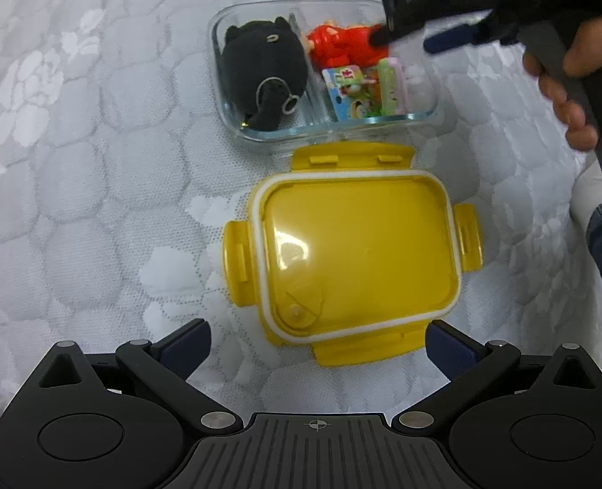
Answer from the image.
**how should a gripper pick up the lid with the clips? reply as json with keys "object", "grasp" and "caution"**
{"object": "lid", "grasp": "pinch it by one edge or across opposite sides", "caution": "don't bend or pull hard on the side clips"}

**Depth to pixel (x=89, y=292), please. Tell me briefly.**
Pixel (x=89, y=292) has a depth from the camera of 0.242 m.

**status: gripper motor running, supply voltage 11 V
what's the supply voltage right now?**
the supply voltage is 11 V.

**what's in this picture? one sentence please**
a clear container with some small items in it sits beside its clip-on lid on a pale quilted surface.

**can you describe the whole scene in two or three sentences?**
a clear container holding a few small colourful items is near the top of the view, with a clip-on lid lying next to it. they're on a pale quilted surface with a hexagon-like pattern. black gripper parts show along the bottom, and someone's hand holding a dark device is at the upper right.

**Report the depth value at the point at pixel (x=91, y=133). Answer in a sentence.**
The point at pixel (x=91, y=133) has a depth from the camera of 0.257 m.

